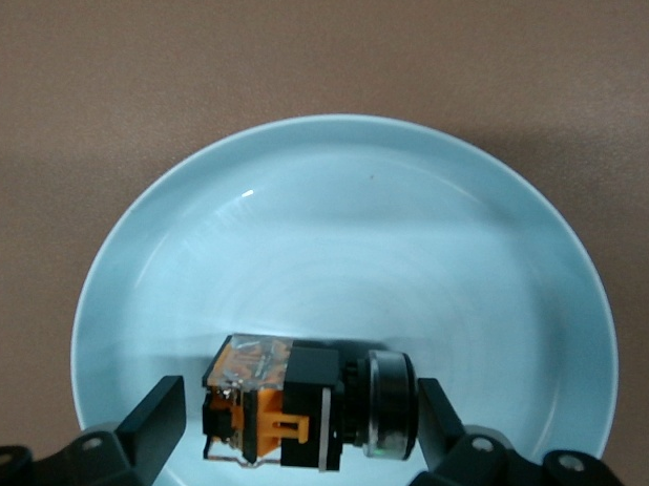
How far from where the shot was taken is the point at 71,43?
13.8 centimetres

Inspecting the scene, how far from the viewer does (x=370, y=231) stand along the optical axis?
0.454 ft

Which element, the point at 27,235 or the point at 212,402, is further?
the point at 27,235

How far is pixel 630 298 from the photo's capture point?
0.148m

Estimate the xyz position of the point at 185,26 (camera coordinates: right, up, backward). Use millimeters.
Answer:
(-46, 72, -136)

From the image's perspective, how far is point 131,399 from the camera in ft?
0.495

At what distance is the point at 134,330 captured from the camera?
0.481ft

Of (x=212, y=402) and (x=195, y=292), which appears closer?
(x=212, y=402)

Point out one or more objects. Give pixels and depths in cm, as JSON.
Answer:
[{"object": "orange switch", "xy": [307, 406], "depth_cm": 12.2}]

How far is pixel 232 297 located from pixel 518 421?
0.115 m

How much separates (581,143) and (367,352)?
0.342ft

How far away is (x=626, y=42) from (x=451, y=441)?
13.8 centimetres

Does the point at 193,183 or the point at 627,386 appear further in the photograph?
the point at 627,386

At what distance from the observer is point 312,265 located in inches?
5.59

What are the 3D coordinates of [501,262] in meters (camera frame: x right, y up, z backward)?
(0.060, -0.007, -0.137)

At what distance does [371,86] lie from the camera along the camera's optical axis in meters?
0.138

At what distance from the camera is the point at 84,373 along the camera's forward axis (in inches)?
5.51

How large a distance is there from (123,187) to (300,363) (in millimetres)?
89
